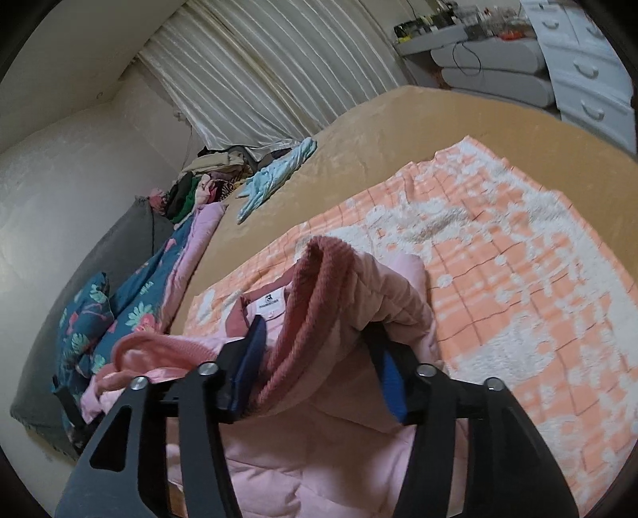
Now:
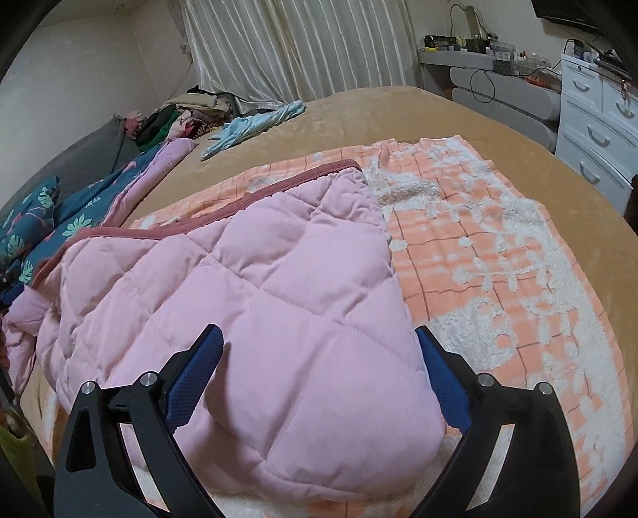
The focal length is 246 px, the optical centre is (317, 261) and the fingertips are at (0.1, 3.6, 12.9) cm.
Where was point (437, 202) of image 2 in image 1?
[468, 225]
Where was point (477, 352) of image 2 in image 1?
[523, 364]
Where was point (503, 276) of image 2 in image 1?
[539, 283]
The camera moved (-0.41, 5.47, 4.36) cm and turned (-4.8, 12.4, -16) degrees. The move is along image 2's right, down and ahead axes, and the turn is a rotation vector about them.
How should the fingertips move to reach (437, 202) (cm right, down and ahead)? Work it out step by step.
Match in image 1: (468, 225)
Lens distortion: too large to triangulate
Depth ≈ 30.0 cm
Right of the camera ≈ 16.4 cm
Down from the camera ≈ -8.1 cm
From the fingertips = (right, down, depth) − fingertips = (16.4, -8.1, 30.0) − (0.1, 3.6, 12.9) = (16.3, -11.7, 17.1) cm
Would the fingertips close on that exact spot? no
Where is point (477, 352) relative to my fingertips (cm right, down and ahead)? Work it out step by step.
Match in image 1: (523, 364)
Lens distortion: too large to triangulate
Depth ≈ 16.0 cm
Right of the camera ≈ 13.2 cm
Down from the camera ≈ 7.5 cm
From the fingertips = (right, down, depth) − fingertips = (13.2, 7.5, 16.0) − (0.1, 3.6, 12.9) = (13.1, 3.9, 3.1) cm
Would the fingertips close on that exact spot? no
